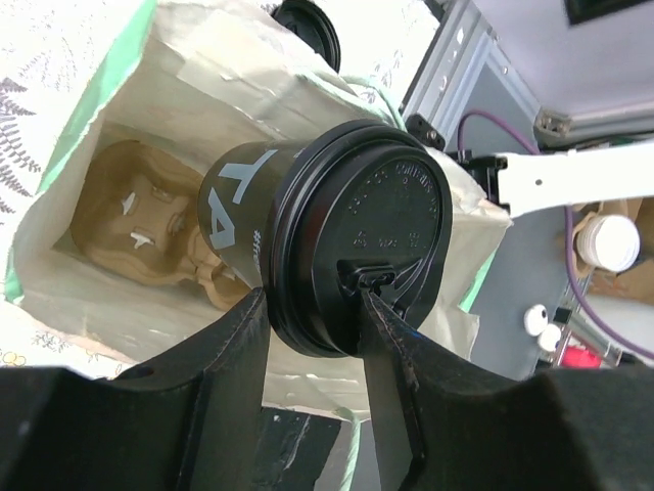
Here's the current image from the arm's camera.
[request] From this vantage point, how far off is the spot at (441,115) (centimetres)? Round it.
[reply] around 55 cm
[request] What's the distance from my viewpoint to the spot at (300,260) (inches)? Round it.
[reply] around 5 in
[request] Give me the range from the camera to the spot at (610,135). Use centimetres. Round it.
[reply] around 62 cm
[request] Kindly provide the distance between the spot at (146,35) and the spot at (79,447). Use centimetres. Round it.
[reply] around 14 cm
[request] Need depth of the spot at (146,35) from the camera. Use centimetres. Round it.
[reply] around 13 cm
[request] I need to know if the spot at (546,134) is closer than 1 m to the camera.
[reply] yep
